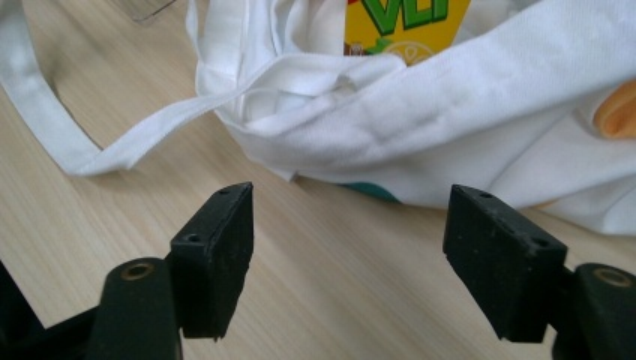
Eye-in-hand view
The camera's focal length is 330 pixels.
pixel <311, 75> vs pixel <534, 24> depth delta - 2 inches
pixel <300, 333> distance from lens - 7 inches
pixel <137, 240> distance from lens - 8 inches
